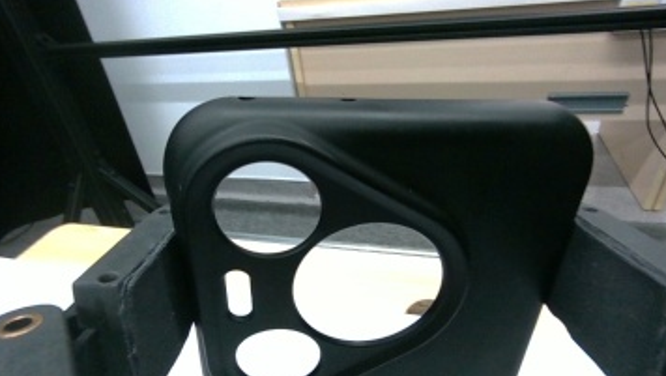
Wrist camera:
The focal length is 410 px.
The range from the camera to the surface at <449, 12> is 1.112 meters.
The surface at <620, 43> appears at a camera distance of 1.105 meters.
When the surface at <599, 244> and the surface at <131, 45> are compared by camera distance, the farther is the surface at <131, 45>.
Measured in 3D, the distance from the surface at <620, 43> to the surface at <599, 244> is 1.332 meters.
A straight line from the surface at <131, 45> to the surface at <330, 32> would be 0.584 meters long.
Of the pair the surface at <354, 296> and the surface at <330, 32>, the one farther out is the surface at <330, 32>.
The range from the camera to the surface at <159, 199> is 1.807 meters.
